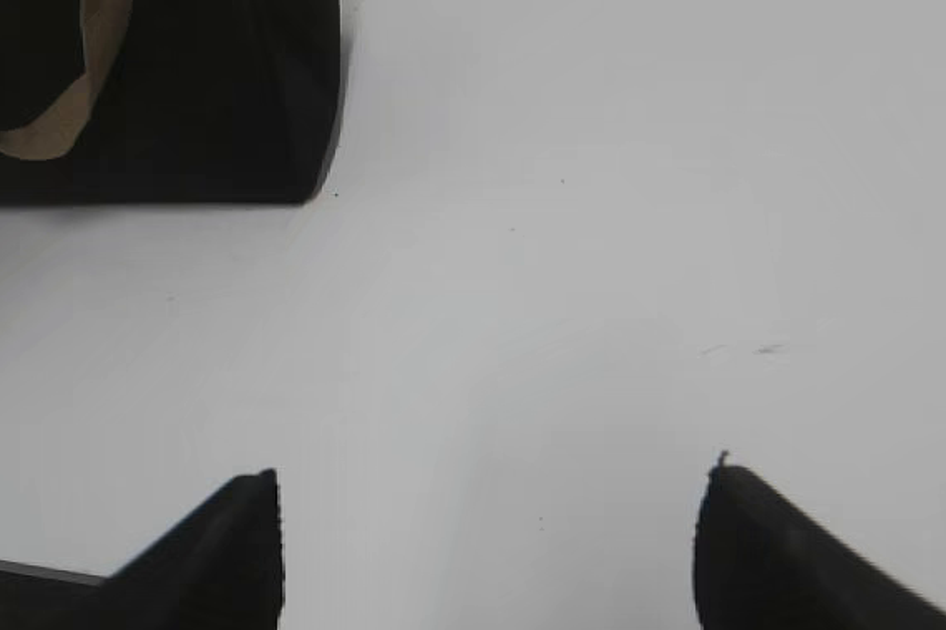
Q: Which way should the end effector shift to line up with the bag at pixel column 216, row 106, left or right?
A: Left
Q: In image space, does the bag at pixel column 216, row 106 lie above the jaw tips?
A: Yes
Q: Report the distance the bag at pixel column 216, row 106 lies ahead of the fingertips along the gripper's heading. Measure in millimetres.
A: 323 mm
